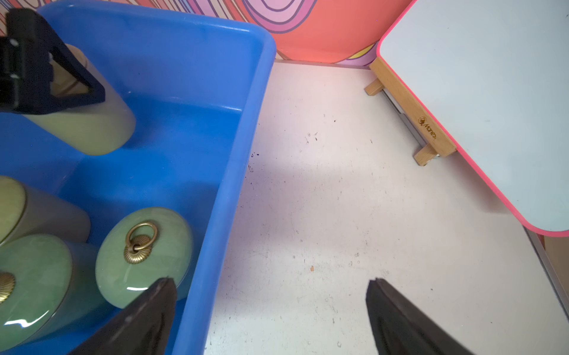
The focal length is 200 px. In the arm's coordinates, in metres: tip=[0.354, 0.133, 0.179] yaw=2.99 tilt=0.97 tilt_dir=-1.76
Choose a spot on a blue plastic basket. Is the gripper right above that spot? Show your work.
Blue plastic basket: pixel (186, 65)
Going straight down, the gripper lands at: (268, 293)
Offset right in the image ≈ -0.138 m
Offset up in the image ≈ 0.294 m
Image right, in the arm's axes = (cos(yaw), sin(yaw)) = (cos(2.99), sin(2.99)) = (-0.989, 0.151)
Image up, in the arm's axes = (-sin(yaw), cos(yaw)) = (-0.151, -0.989)
Move = offset right * image right + offset up * image up = -0.138 * (-0.989, 0.151) + 0.294 * (-0.151, -0.989) = (0.092, -0.312) m
Target = tip + move = (0.354, 0.133) + (0.092, -0.312) = (0.446, -0.179) m
Length of the move = sqrt(0.092^2 + (-0.312)^2) = 0.325 m
Lined up (within 0.02 m)? 0.325 >= 0.02, so no
